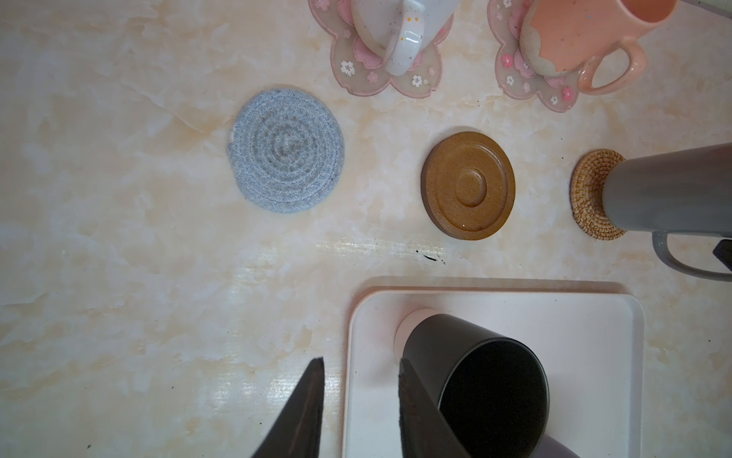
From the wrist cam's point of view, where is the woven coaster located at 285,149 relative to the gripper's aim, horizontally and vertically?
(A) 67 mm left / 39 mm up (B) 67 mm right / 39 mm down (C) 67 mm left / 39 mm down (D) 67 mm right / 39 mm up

A

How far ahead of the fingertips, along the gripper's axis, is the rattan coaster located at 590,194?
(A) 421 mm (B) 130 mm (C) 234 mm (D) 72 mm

C

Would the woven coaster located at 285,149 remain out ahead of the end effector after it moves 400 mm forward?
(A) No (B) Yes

A

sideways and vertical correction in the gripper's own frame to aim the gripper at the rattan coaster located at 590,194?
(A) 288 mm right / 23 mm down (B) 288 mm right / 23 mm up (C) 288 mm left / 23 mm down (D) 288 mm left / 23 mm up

A

